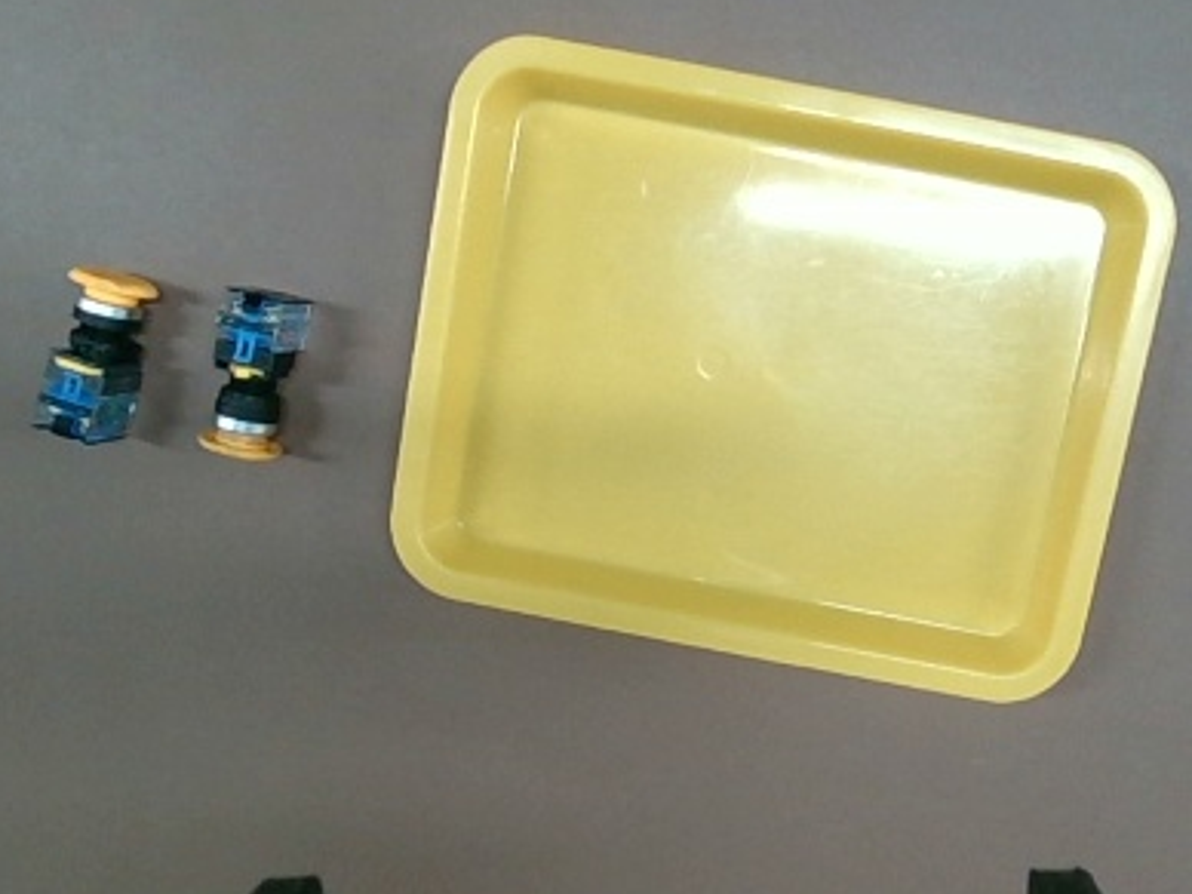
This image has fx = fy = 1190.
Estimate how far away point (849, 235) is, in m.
0.56
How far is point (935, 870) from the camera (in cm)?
60.2
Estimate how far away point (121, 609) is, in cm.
60.6
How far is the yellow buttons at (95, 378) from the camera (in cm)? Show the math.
True size ≈ 8.2 cm
Opposite edges: (77, 442), (125, 276)
Size in pixels = √((125 - 77)² + (442 - 276)²) = 173 px
Depth = focal length × true size / size in pixels = 1190 × 8.2 / 173 = 56.4 cm
